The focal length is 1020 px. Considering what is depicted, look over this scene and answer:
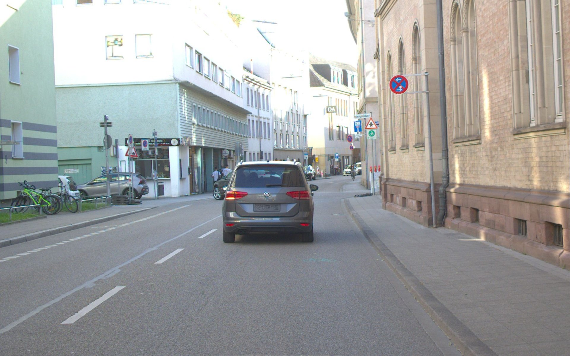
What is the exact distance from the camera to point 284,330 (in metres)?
9.24

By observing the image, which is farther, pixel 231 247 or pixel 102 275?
pixel 231 247

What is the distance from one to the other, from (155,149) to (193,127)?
2.50 metres

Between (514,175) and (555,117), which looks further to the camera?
(514,175)

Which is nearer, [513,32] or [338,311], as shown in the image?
[338,311]

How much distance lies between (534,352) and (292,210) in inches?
445

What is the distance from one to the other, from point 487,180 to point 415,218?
22.9 ft

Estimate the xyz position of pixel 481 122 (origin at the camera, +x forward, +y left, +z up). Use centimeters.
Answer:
(1904, -372, 97)

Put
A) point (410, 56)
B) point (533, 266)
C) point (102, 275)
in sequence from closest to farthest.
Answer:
point (533, 266) → point (102, 275) → point (410, 56)

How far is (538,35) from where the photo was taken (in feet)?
49.1

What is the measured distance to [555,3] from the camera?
1359cm

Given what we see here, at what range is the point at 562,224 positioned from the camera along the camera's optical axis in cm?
1294

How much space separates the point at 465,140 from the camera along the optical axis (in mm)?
19957

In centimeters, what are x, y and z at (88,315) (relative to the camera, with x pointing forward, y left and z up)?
(1021, 196, -141)

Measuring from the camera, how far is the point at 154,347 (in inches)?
335

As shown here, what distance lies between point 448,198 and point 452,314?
11.7m

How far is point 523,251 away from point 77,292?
21.4ft

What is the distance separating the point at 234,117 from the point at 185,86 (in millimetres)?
20585

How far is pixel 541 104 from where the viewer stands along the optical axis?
589 inches

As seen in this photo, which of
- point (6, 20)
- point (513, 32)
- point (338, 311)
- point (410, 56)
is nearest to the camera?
point (338, 311)

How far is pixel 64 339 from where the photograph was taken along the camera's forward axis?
8861 mm

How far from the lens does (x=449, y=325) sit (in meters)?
9.31

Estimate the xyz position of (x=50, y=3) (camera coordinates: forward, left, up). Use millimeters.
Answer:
(40953, 9382, 6852)
